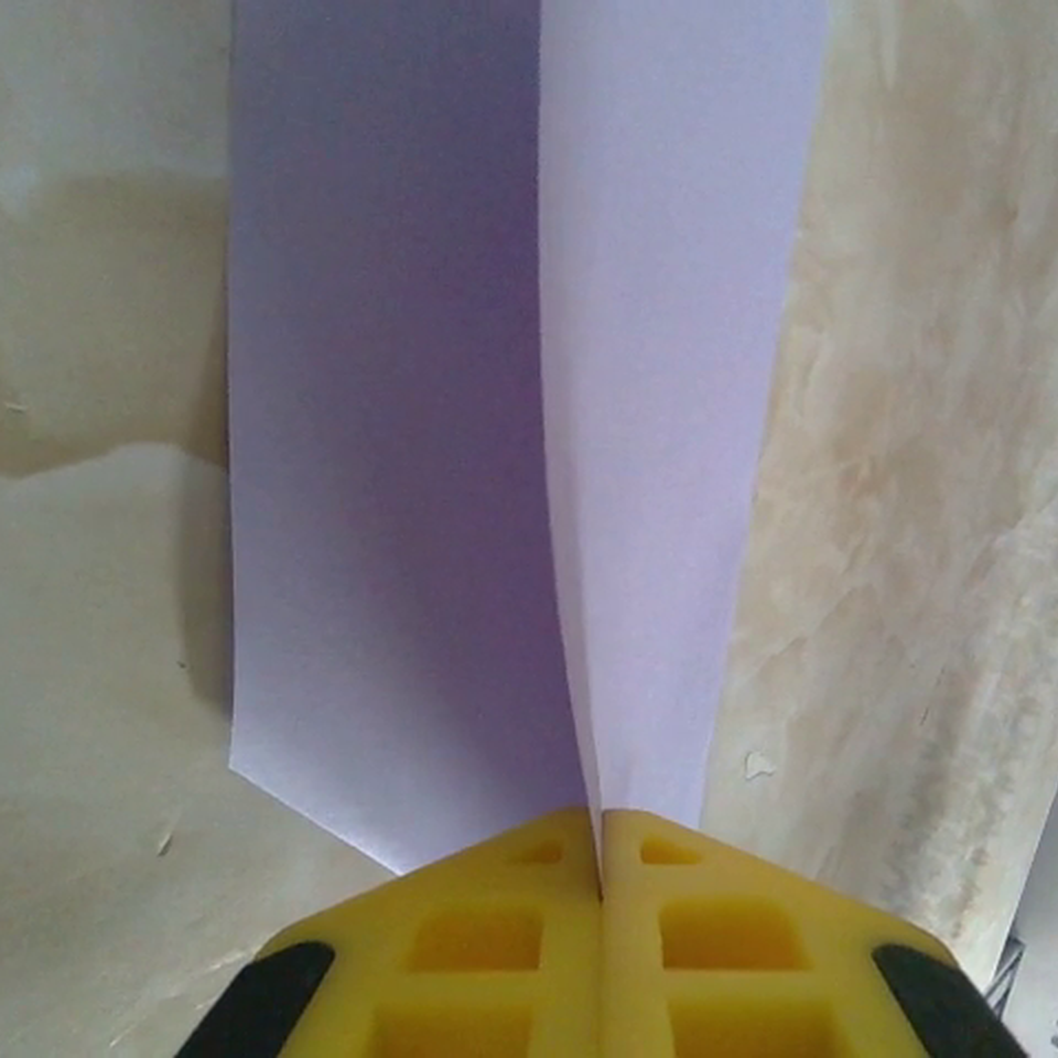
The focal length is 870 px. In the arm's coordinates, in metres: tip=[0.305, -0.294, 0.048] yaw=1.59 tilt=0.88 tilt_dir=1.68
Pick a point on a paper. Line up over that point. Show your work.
Paper: pixel (400, 649)
Where the gripper would land: (425, 747)
Gap right in the image ≈ -0.002 m
Gap up in the image ≈ 0.014 m
Image right, in the arm's axes = (cos(yaw), sin(yaw)) = (cos(1.59), sin(1.59)) = (-0.019, 1.000)
Image up, in the arm's axes = (-sin(yaw), cos(yaw)) = (-1.000, -0.019)
Move = gap right × image right + gap up × image up = -0.002 × (-0.019, 1.000) + 0.014 × (-1.000, -0.019) = (-0.014, -0.002) m
Target = tip + move = (0.305, -0.294) + (-0.014, -0.002) = (0.291, -0.296) m
Length of the move = √((-0.014)² + (-0.002)²) = 0.014 m
Lined up to begin with (within 0.02 m)? 0.014 < 0.02, so yes
